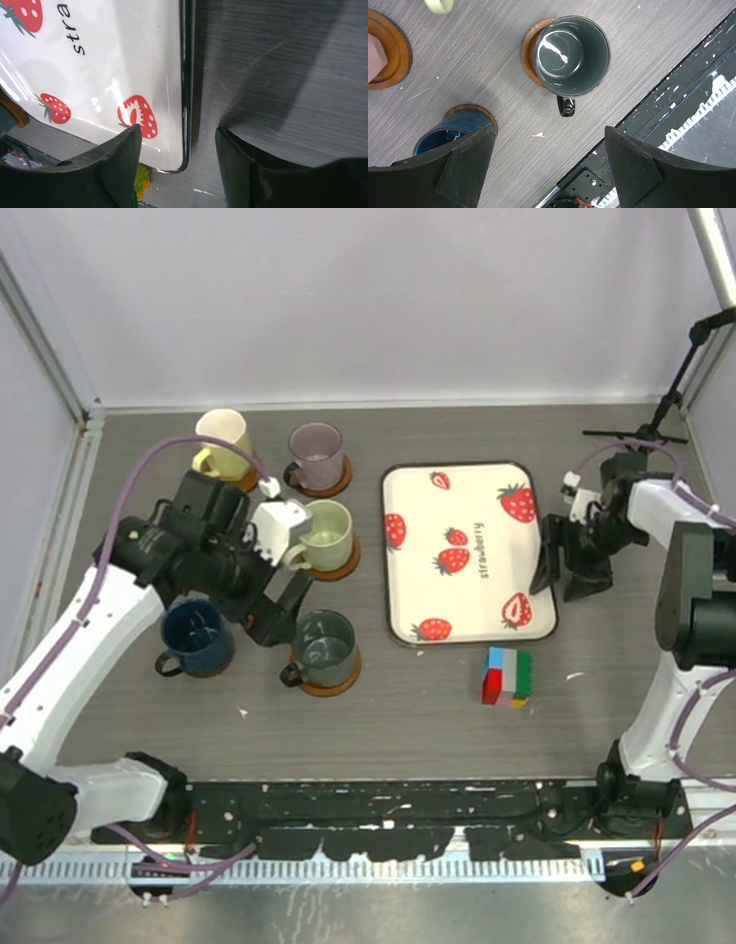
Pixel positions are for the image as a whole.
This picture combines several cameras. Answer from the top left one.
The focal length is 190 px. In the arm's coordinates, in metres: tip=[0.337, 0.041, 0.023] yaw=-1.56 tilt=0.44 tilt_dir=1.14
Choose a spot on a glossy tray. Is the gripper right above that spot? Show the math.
Glossy tray: at (108, 52)
Going straight down, the gripper lands at: (181, 123)
Gap right in the image ≈ -0.060 m
Gap up in the image ≈ 0.051 m
Image right, in the arm's axes = (cos(yaw), sin(yaw)) = (cos(-1.56), sin(-1.56)) = (0.011, -1.000)
Image up, in the arm's axes = (-sin(yaw), cos(yaw)) = (1.000, 0.011)
Move = gap right * image right + gap up * image up = -0.060 * (0.011, -1.000) + 0.051 * (1.000, 0.011) = (0.050, 0.061) m
Target = tip + move = (0.337, 0.041) + (0.050, 0.061) = (0.387, 0.102) m
Length of the move = sqrt(0.050^2 + 0.061^2) = 0.079 m
Lined up (within 0.02 m)? 0.079 >= 0.02, so no
